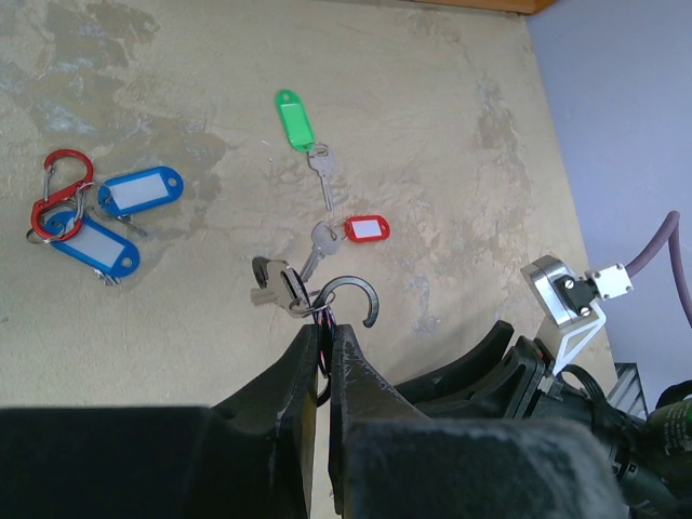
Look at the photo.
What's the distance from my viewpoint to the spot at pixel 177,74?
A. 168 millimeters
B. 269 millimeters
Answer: B
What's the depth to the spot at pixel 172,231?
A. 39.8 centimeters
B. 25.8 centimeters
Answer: B
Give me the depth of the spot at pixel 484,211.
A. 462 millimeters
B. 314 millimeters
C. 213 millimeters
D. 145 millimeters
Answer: A
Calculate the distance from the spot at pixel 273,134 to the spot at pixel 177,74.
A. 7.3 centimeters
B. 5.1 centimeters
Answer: A
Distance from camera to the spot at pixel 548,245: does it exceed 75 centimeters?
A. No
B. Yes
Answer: A
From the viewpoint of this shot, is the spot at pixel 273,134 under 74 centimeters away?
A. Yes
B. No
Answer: A
